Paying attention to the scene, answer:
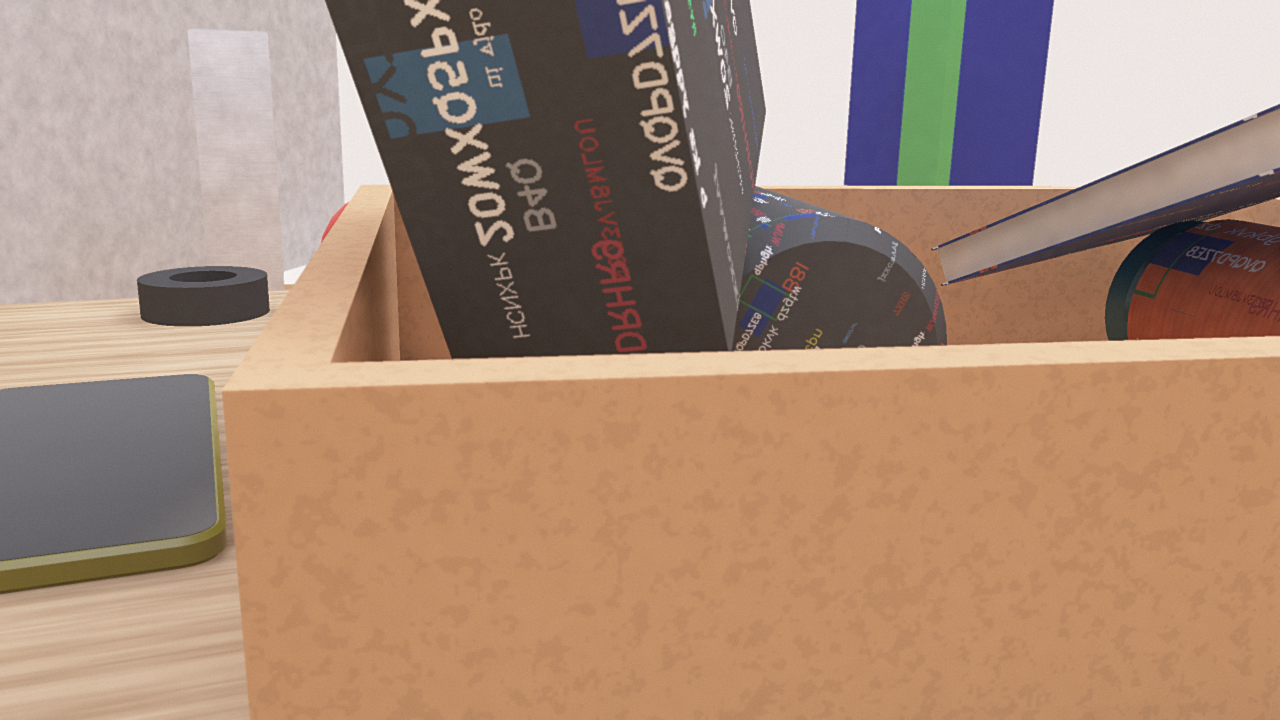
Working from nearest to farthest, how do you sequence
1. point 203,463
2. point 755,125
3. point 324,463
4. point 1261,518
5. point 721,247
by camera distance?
point 324,463 < point 1261,518 < point 721,247 < point 203,463 < point 755,125

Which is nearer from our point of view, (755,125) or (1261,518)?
(1261,518)

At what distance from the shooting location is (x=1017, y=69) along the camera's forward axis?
3.21 meters

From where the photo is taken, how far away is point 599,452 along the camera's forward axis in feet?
0.53

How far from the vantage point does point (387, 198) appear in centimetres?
38.4

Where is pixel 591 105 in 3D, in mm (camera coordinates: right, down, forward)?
(-10, -50, 206)

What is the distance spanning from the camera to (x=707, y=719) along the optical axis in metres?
0.18

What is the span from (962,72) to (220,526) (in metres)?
3.20

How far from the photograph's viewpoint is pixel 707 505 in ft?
0.54

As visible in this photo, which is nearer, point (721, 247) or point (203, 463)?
point (721, 247)

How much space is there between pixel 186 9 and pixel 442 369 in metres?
4.50

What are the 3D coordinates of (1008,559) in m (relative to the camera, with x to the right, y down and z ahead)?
(0.063, 0.034, 0.179)

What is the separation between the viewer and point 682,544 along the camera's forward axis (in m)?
0.17

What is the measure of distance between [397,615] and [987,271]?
0.988 ft

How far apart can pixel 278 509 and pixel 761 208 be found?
193 mm

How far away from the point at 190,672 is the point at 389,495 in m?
0.09

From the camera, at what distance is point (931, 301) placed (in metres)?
0.29

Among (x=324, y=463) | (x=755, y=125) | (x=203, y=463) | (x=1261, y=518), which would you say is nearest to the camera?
(x=324, y=463)

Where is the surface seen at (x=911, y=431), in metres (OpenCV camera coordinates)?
(0.044, 0.012, 0.169)

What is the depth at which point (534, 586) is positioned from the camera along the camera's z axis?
0.16 metres

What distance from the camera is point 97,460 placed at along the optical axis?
305mm

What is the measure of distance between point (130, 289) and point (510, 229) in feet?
13.54

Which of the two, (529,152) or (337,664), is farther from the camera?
(529,152)
